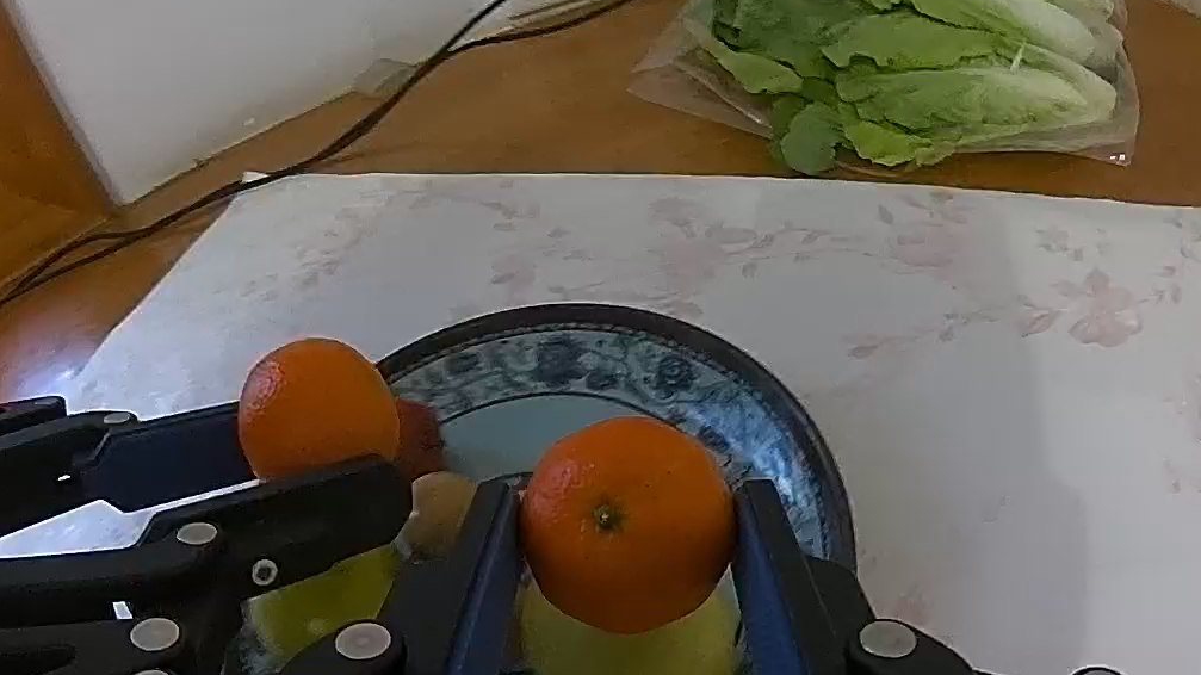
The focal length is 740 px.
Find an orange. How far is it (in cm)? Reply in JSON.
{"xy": [625, 505], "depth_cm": 10.7}
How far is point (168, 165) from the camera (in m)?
0.47
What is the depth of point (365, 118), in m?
0.42
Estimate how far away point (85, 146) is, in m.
0.42
